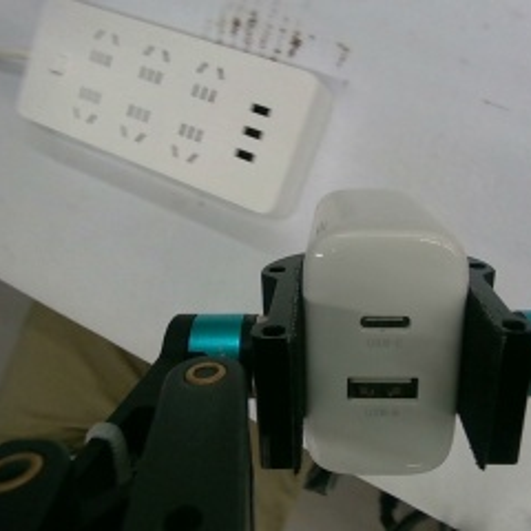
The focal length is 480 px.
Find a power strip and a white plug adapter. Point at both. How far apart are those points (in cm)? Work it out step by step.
Power strip: at (204, 111), depth ≈ 29.4 cm
White plug adapter: at (386, 268), depth ≈ 8.5 cm
Gap across the image ≈ 12.6 cm
Depth gap = 29.4 - 8.5 = 20.9 cm
Total distance = sqrt(gap across the image^2 + depth gap^2) = sqrt(12.6^2 + 20.9^2) = 24.4 cm
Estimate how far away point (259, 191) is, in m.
0.283
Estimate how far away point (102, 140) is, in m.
0.317
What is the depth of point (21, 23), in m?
0.373
